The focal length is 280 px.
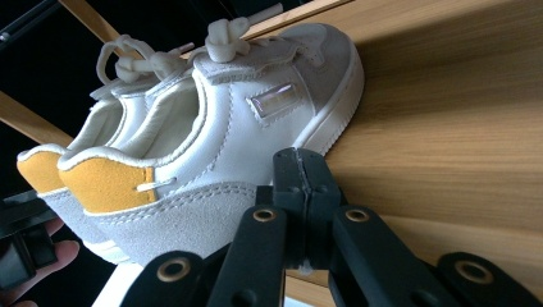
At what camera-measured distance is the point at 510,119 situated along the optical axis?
100 mm

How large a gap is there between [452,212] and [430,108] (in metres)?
0.051

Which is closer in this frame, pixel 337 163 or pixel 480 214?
pixel 480 214

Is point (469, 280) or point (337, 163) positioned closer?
point (469, 280)

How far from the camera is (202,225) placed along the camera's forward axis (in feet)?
0.314

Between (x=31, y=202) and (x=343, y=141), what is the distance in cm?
17.2

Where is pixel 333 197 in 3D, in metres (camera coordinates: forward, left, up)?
(0.074, -0.017, -0.012)

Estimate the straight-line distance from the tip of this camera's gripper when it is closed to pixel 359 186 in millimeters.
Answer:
29

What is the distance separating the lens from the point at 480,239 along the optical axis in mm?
83

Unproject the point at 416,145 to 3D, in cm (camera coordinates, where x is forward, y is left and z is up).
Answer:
(11.4, -6.0, 0.3)

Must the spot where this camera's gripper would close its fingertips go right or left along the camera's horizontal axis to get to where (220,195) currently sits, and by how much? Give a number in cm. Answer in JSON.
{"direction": "left", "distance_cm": 2.6}

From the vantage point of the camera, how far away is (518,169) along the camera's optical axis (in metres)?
0.089

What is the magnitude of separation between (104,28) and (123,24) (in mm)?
1053

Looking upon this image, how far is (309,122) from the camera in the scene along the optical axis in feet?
0.367

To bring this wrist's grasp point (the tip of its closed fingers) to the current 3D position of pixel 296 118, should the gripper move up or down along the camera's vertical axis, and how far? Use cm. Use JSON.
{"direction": "up", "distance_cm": 2.0}

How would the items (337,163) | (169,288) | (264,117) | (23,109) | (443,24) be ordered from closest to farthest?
(169,288), (264,117), (337,163), (443,24), (23,109)

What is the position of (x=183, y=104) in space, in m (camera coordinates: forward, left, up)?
(0.110, 0.035, 0.019)

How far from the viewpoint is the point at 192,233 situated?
9.6 centimetres

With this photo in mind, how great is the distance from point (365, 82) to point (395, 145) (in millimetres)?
50

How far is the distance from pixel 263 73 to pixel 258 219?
0.055 metres

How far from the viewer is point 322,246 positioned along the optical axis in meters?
0.078

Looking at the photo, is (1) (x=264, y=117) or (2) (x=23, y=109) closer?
(1) (x=264, y=117)

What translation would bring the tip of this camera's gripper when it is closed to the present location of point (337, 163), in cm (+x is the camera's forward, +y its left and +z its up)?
(0.7, -2.0, 0.2)

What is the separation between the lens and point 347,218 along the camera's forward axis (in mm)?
69

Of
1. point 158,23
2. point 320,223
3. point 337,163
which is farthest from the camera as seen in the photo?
point 158,23

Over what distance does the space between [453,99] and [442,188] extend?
0.045 meters

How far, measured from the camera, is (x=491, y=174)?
9.2 cm
